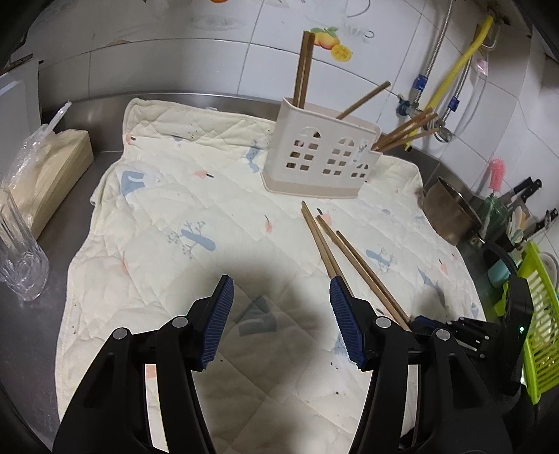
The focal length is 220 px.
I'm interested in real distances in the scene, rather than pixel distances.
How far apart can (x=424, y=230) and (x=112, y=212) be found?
1.878 ft

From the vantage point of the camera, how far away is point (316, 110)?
12.24 inches

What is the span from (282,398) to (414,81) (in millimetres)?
640

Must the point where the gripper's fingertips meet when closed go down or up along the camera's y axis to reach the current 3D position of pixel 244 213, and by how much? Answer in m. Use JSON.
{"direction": "up", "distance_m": 0.051}

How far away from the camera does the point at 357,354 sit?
0.068 meters

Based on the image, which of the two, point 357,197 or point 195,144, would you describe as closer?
point 195,144

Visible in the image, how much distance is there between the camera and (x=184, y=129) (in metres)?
0.328

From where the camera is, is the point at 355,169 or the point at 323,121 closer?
the point at 323,121

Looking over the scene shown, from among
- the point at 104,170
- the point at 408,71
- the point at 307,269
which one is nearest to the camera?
the point at 307,269

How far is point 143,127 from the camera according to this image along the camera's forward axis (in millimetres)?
303

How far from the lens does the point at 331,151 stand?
30.6cm

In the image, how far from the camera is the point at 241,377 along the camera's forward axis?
0.150 m

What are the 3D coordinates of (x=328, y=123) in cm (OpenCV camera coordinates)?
(6.5, -14.1, 26.8)

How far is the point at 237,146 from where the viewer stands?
1.252ft

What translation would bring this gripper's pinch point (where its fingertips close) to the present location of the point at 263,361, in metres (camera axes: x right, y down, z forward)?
(-0.016, 0.087, 0.035)

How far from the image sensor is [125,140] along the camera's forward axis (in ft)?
0.988

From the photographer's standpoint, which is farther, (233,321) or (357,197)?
(357,197)

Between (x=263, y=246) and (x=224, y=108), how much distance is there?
264 millimetres

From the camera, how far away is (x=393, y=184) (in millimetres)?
510

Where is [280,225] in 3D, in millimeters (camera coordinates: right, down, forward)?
(-2, -1, 296)

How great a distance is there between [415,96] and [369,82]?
0.123m

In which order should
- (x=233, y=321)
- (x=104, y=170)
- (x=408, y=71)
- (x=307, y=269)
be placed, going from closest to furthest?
(x=233, y=321) < (x=307, y=269) < (x=104, y=170) < (x=408, y=71)

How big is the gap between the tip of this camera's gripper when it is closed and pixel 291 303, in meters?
0.099

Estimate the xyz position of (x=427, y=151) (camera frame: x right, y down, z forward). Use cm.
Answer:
(45.9, -23.4, 53.4)

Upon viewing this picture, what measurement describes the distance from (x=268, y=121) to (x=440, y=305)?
445 millimetres

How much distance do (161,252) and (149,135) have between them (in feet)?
0.803

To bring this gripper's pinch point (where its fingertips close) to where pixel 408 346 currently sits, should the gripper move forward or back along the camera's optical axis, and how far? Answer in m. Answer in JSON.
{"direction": "back", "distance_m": 0.068}
